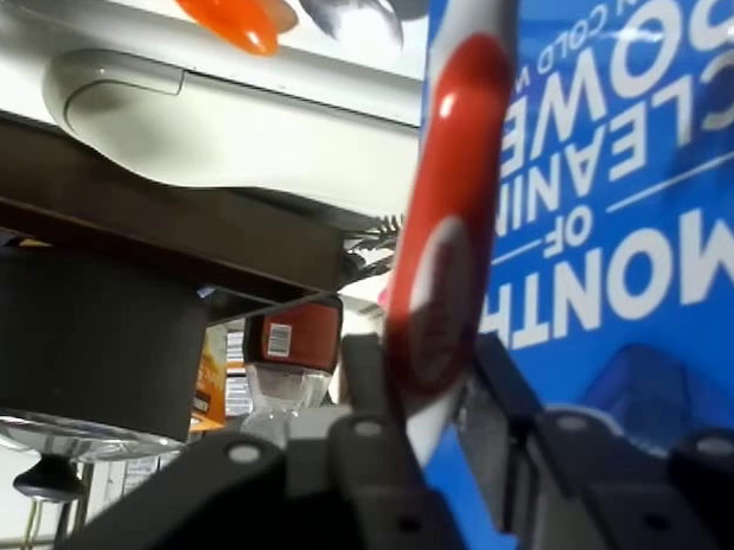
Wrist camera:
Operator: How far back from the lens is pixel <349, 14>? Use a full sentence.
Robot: Along the camera's viewing axis, pixel <349, 14> is 39 centimeters out.
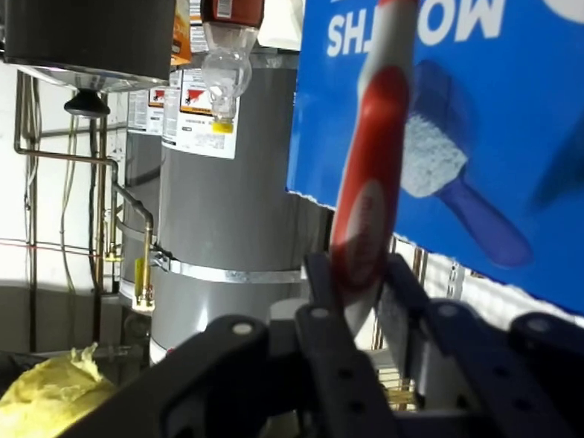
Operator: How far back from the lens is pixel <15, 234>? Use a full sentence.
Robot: Along the camera's viewing axis, pixel <15, 234> is 216 centimeters out.
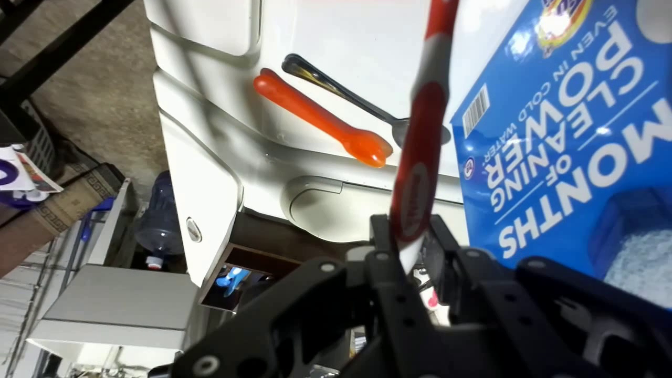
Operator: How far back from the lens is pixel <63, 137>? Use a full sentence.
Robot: Along the camera's viewing axis, pixel <63, 137> is 176 centimeters out.
